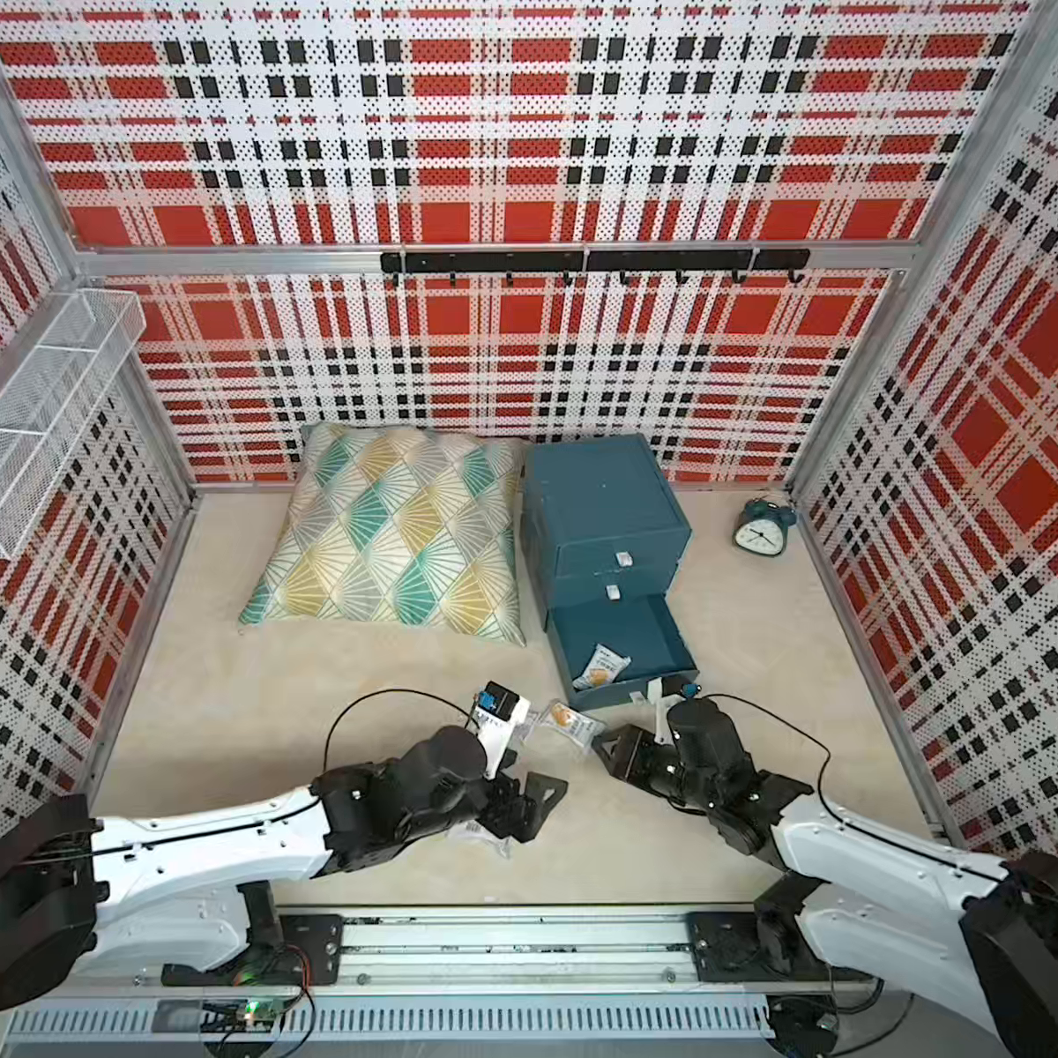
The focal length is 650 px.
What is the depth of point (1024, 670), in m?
0.776
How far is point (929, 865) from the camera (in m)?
0.492
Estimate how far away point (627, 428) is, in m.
1.217
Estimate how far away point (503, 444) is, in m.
1.134
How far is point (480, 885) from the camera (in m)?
0.799
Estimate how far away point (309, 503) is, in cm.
101.6
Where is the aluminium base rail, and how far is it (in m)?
(604, 983), 0.732 m
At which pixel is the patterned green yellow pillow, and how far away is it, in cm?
(391, 526), 96.2 cm
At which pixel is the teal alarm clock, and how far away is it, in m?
(763, 526), 1.098 m
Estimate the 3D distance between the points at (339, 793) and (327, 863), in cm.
5.8
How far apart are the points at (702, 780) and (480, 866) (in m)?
0.313
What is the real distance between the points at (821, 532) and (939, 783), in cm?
47.5
